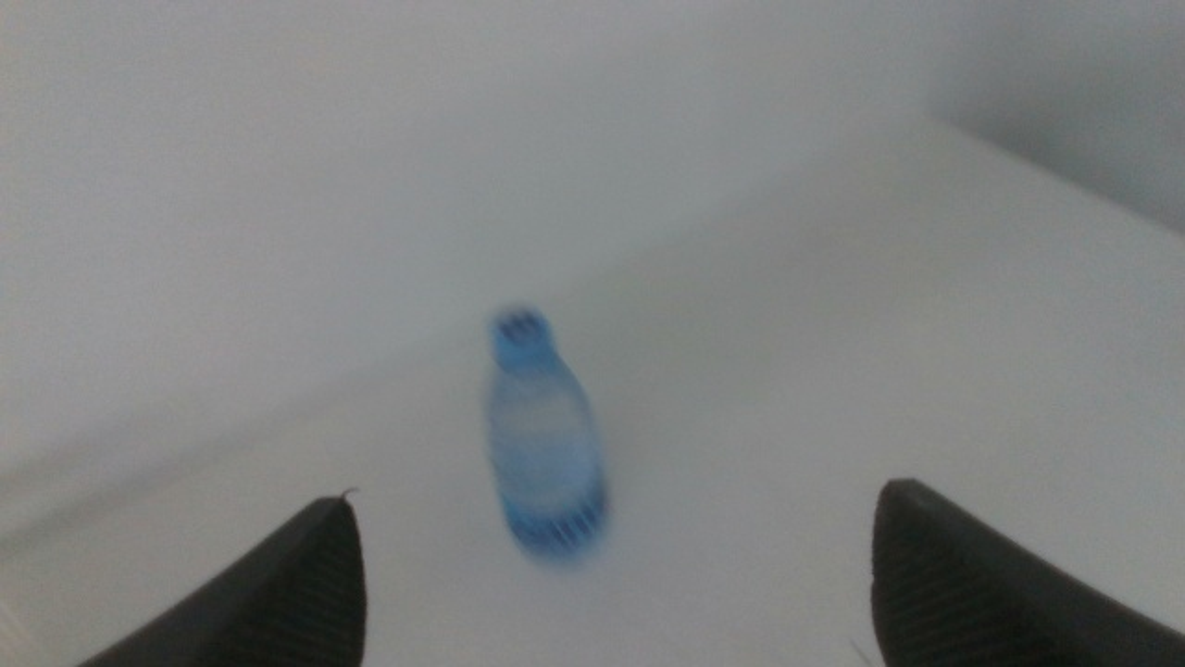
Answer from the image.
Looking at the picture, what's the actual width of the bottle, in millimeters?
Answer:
58 mm.
